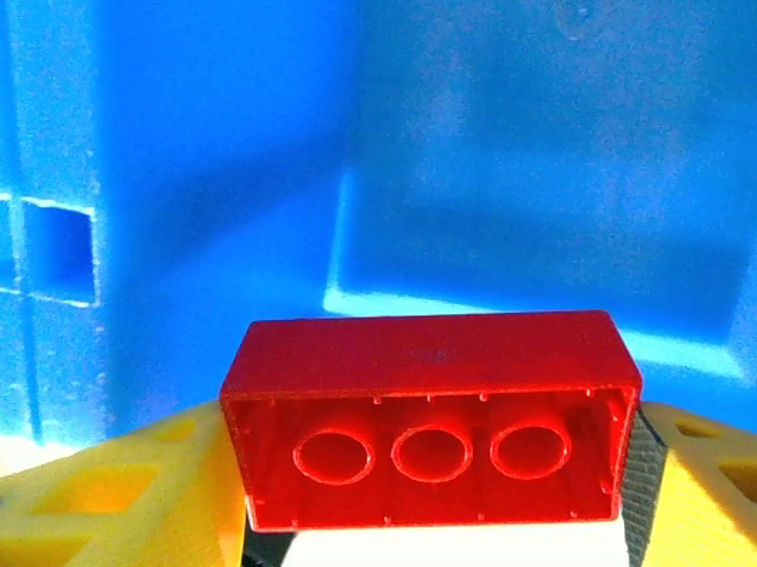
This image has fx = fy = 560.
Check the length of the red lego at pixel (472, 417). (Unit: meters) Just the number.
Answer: 0.060
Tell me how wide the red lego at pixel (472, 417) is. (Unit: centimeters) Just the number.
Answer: 3.4
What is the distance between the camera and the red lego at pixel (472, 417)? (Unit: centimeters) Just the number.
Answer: 8.9
